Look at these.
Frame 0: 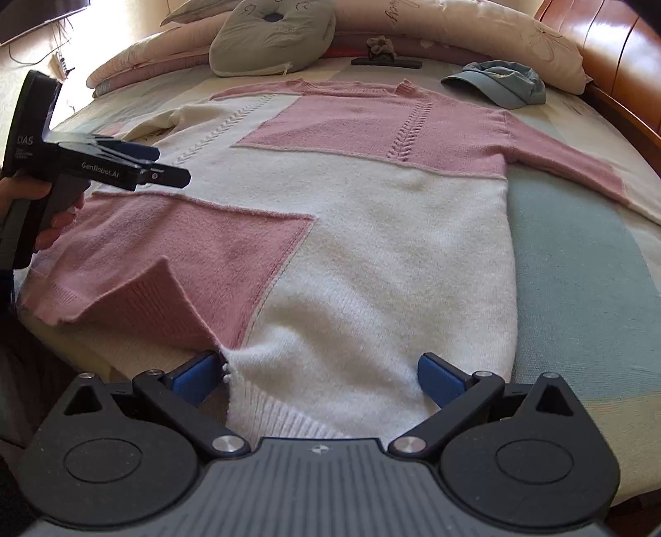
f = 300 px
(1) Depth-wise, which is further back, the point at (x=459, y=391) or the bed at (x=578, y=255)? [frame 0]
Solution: the bed at (x=578, y=255)
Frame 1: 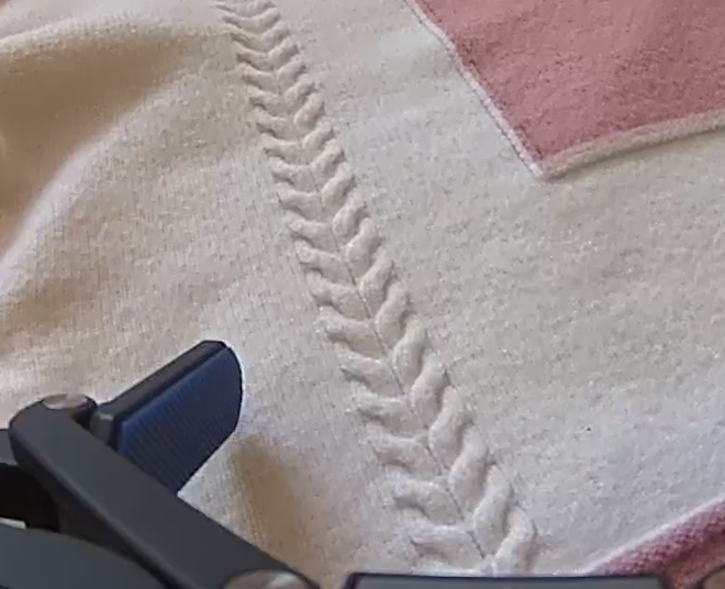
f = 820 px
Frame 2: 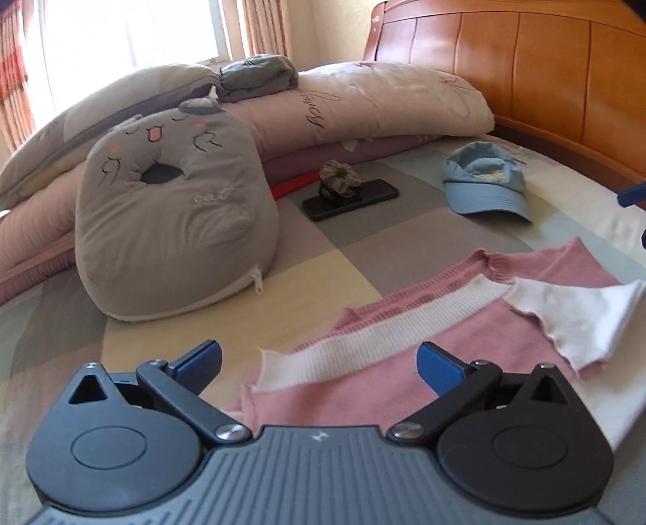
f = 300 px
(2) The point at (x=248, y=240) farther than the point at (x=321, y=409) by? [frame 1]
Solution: 33 millimetres
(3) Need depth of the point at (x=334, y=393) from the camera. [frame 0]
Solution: 140 millimetres
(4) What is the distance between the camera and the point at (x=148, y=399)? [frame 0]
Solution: 71 millimetres
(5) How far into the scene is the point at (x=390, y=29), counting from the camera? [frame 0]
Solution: 590 millimetres
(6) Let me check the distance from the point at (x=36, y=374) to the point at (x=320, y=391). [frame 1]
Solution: 66 millimetres
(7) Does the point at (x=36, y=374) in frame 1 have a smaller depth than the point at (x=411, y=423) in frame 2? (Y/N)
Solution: N
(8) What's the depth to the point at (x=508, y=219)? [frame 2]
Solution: 414 millimetres
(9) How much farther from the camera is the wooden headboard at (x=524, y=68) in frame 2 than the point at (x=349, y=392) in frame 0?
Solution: 449 millimetres
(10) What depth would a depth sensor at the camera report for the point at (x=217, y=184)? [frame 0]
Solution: 263 millimetres
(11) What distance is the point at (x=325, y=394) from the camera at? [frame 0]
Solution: 140 millimetres
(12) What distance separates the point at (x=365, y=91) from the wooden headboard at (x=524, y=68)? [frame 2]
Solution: 564 millimetres
